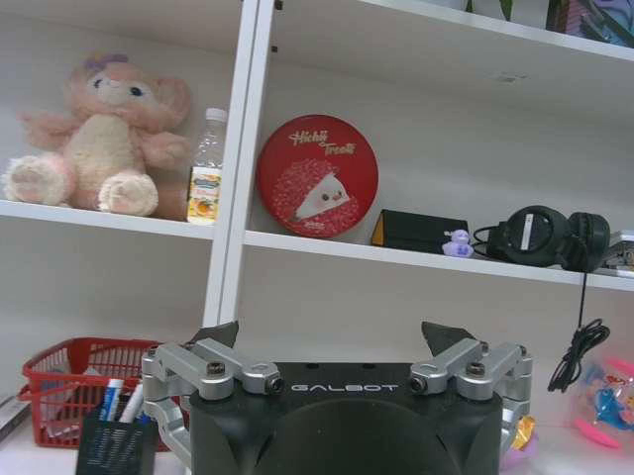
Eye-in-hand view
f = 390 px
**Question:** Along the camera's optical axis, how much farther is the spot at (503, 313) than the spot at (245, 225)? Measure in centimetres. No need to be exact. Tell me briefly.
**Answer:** Approximately 31 centimetres.

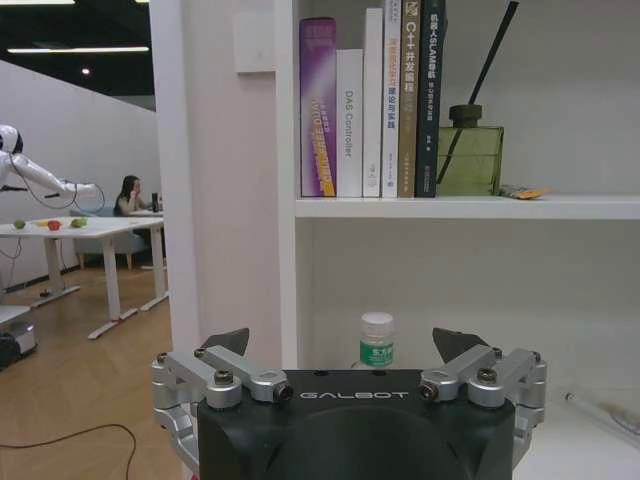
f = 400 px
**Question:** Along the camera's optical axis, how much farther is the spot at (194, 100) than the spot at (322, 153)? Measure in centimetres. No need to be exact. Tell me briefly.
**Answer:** Approximately 18 centimetres.

